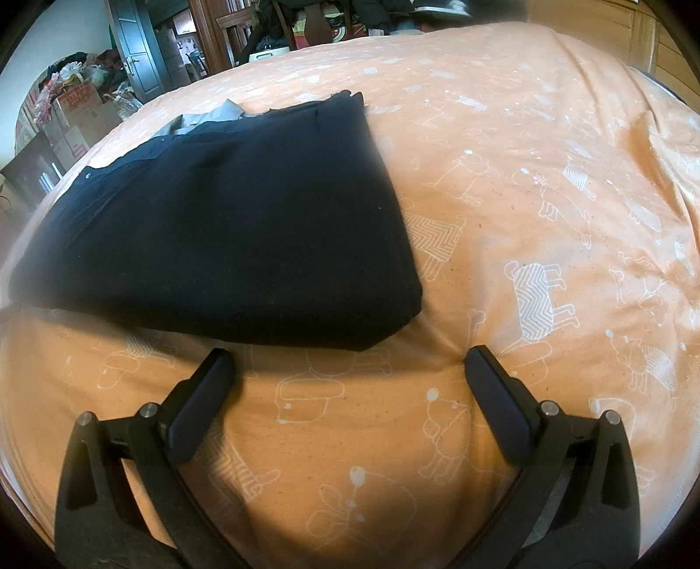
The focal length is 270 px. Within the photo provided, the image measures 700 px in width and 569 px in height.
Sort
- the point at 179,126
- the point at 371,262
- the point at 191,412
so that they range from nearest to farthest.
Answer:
the point at 191,412 → the point at 371,262 → the point at 179,126

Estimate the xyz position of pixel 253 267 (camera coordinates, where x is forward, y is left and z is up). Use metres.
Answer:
(0.096, 0.034, 0.006)

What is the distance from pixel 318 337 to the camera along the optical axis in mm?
89

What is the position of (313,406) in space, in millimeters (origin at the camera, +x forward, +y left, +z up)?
(94, 13, -46)

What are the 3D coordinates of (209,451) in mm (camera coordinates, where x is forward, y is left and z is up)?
(82, 54, -66)

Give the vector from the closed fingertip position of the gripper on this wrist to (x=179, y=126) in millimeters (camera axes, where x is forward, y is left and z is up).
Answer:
(191, 271, 286)

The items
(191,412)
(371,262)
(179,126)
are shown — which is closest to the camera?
(191,412)

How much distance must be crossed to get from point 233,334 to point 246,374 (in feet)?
0.082

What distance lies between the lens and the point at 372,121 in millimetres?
220

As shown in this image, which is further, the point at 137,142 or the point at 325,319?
the point at 137,142

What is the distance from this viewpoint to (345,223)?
111mm

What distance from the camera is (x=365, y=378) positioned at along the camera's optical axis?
99 mm

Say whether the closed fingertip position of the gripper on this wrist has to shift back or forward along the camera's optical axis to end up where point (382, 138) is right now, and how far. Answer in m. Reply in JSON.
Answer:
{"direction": "forward", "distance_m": 0.067}

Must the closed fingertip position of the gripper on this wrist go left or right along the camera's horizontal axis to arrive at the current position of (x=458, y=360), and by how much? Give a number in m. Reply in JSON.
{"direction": "right", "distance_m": 0.043}

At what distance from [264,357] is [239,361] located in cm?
1.2

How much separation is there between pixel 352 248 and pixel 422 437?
7.5 cm

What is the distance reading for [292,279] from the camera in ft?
0.304

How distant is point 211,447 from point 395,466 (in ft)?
0.231

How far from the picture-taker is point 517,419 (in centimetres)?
6.2

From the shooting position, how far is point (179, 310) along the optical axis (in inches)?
3.37

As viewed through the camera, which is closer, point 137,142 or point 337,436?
point 337,436

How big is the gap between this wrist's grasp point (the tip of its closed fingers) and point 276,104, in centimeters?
38.1

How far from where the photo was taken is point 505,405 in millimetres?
70

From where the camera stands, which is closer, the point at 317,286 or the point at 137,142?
the point at 317,286

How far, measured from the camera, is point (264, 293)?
8.9 cm

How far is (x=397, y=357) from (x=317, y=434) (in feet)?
0.139

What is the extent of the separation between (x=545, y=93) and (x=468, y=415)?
508 mm
